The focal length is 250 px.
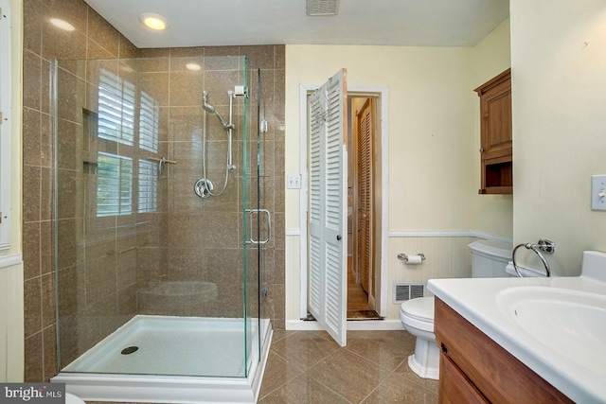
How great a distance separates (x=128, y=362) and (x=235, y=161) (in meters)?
1.42

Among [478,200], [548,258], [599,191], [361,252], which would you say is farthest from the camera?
[361,252]

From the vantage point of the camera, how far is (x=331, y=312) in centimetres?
178

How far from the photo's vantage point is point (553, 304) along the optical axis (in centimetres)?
72

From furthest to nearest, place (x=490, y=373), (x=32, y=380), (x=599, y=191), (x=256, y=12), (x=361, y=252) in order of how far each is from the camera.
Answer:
1. (x=361, y=252)
2. (x=256, y=12)
3. (x=32, y=380)
4. (x=599, y=191)
5. (x=490, y=373)

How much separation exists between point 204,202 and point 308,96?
47.6 inches

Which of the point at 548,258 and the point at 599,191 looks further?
the point at 548,258

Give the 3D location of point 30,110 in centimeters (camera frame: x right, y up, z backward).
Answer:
(-140, 47, -127)

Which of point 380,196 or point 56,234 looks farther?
point 380,196

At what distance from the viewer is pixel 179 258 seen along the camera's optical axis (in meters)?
1.91

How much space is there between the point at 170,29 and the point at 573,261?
2698 millimetres

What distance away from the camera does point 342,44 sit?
2043 mm

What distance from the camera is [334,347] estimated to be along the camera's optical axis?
5.98ft

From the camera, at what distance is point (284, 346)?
1831 millimetres

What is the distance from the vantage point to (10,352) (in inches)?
46.8

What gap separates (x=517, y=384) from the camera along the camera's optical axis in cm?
50

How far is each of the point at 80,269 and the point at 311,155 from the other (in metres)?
1.73

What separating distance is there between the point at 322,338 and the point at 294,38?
7.79 ft

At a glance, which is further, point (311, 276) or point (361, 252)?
point (361, 252)

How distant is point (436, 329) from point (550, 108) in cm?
103

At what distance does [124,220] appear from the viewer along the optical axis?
1.80m

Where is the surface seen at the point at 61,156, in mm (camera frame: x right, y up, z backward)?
(-1404, 264, -1439)

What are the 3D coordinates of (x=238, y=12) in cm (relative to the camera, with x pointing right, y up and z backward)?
(-44, 129, -169)
